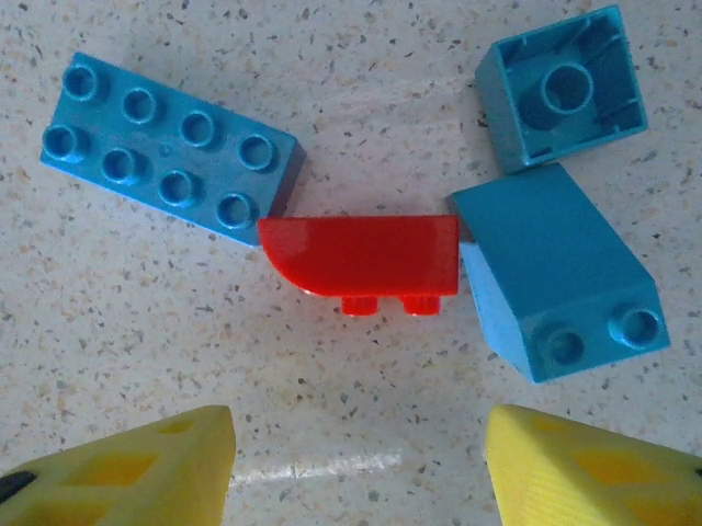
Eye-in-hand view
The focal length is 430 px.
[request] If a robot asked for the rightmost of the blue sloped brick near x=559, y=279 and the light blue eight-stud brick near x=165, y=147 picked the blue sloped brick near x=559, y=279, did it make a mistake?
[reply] no
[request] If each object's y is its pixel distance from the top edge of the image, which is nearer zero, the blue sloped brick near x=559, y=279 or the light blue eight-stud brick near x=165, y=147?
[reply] the light blue eight-stud brick
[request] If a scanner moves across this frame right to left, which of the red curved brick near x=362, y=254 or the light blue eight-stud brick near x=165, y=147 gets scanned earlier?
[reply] the red curved brick
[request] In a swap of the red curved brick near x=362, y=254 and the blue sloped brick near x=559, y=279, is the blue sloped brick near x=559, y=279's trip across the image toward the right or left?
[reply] left
